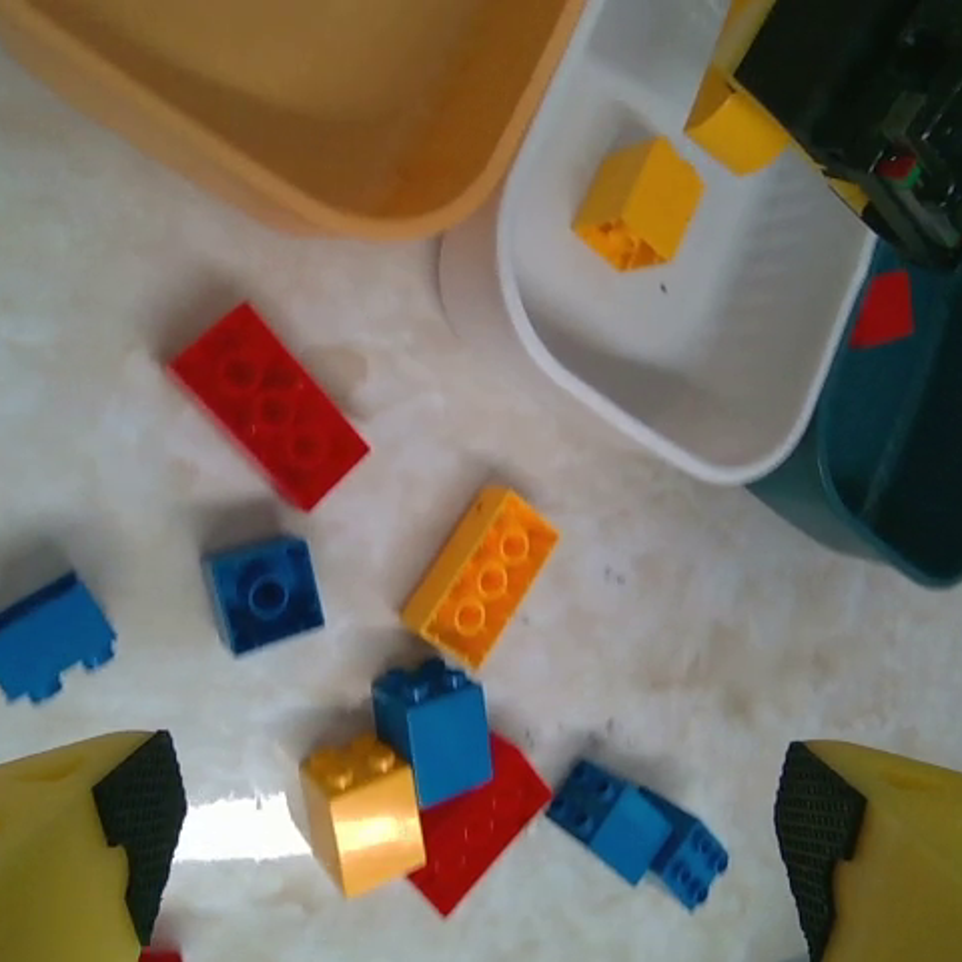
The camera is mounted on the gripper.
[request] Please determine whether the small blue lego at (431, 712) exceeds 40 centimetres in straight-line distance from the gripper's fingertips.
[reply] No
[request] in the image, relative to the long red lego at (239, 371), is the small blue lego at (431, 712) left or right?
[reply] Right
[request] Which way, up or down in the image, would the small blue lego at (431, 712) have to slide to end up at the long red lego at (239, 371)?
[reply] Up
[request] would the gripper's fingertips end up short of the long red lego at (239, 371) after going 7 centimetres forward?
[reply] Yes
